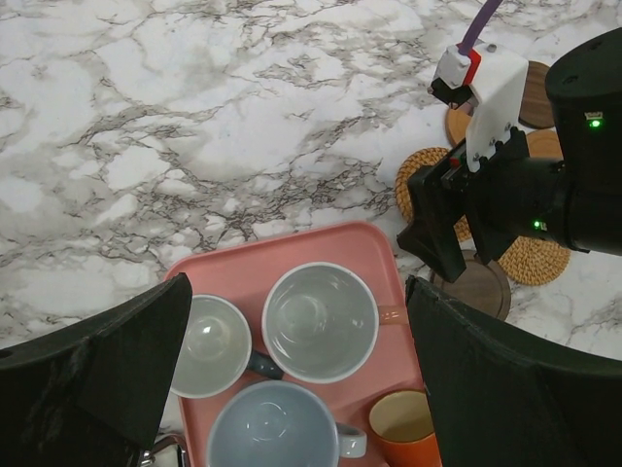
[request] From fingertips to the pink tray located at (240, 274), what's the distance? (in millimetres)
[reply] 216 millimetres away.
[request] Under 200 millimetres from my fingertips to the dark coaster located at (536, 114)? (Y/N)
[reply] N
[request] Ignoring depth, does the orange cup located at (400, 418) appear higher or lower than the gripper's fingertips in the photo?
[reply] The orange cup located at (400, 418) is lower in the photo.
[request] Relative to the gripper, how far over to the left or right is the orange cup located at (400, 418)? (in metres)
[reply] Just about 0.082 metres right.
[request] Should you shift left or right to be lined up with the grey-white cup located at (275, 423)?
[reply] Hmm, left.
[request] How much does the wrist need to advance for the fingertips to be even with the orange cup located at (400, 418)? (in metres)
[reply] I'd say 0.009 metres.
